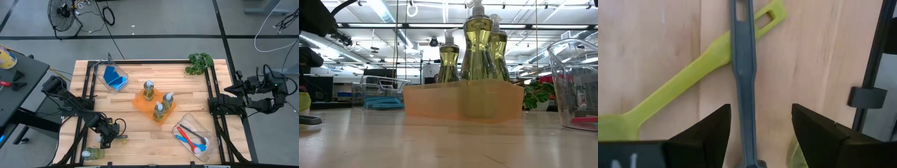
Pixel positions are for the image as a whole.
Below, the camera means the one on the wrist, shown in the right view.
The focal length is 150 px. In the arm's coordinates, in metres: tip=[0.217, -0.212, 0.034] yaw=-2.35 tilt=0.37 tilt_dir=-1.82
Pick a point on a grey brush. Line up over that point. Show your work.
Grey brush: pixel (744, 70)
Going straight down, the gripper lands at: (750, 102)
Gap right in the picture ≈ -0.007 m
Gap up in the picture ≈ 0.028 m
Picture right, in the arm's axes = (cos(yaw), sin(yaw)) = (cos(-2.35), sin(-2.35)) = (-0.703, -0.711)
Picture up, in the arm's axes = (-sin(yaw), cos(yaw)) = (0.711, -0.703)
Move = gap right × picture right + gap up × picture up = -0.007 × (-0.703, -0.711) + 0.028 × (0.711, -0.703) = (0.025, -0.015) m
New position = tip + move = (0.217, -0.212) + (0.025, -0.015) = (0.242, -0.227) m
Distance to move = √(0.025² + (-0.015)²) = 0.029 m
Lined up before the move (within 0.02 m)? 0.029 ≥ 0.02, so no
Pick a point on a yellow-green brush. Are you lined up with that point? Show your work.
Yellow-green brush: pixel (682, 80)
Going straight down, the gripper lands at: (750, 102)
Gap right in the picture ≈ -0.055 m
Gap up in the picture ≈ 0.022 m
Picture right, in the arm's axes = (cos(yaw), sin(yaw)) = (cos(-2.35), sin(-2.35)) = (-0.703, -0.711)
Picture up, in the arm's axes = (-sin(yaw), cos(yaw)) = (0.711, -0.703)
Move = gap right × picture right + gap up × picture up = -0.055 × (-0.703, -0.711) + 0.022 × (0.711, -0.703) = (0.054, 0.024) m
New position = tip + move = (0.217, -0.212) + (0.054, 0.024) = (0.271, -0.188) m
Distance to move = √(0.054² + 0.024²) = 0.059 m
Lined up (within 0.02 m)? 0.059 ≥ 0.02, so no
